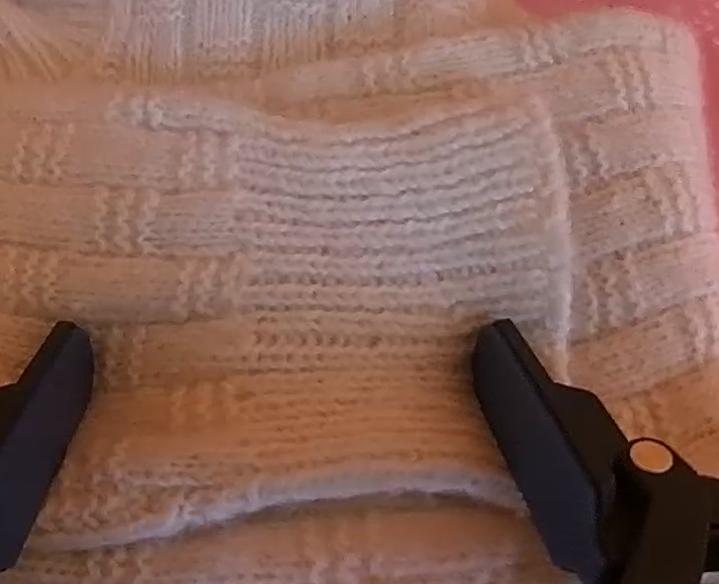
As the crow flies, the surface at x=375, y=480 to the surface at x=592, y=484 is 4 cm.
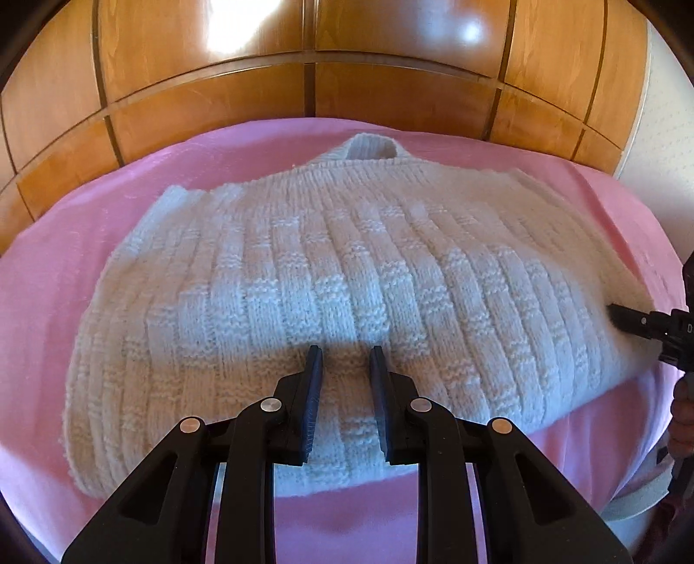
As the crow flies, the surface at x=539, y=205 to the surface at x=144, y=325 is 33 cm.
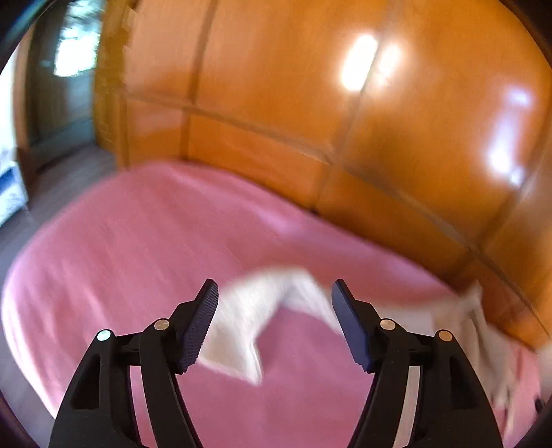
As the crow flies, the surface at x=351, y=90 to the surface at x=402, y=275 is 37 cm.
